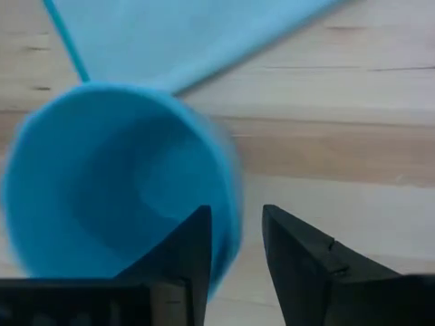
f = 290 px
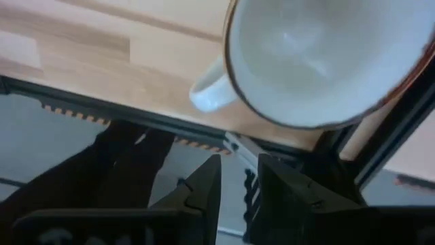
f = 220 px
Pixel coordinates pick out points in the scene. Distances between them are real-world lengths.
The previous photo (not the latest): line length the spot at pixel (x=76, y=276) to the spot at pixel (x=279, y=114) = 13.4 cm
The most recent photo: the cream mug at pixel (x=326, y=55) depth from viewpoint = 10.0 cm
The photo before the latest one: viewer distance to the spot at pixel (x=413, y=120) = 16.4 cm
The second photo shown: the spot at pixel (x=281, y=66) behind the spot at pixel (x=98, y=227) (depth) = 6.9 cm
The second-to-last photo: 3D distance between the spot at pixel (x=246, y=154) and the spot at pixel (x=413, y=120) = 9.3 cm
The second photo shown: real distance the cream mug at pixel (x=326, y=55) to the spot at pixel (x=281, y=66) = 2.0 cm
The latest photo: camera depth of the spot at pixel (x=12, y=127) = 30.0 cm
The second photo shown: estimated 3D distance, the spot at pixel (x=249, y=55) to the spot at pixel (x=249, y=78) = 1.1 cm
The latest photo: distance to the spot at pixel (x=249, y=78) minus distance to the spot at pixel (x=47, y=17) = -11.1 cm
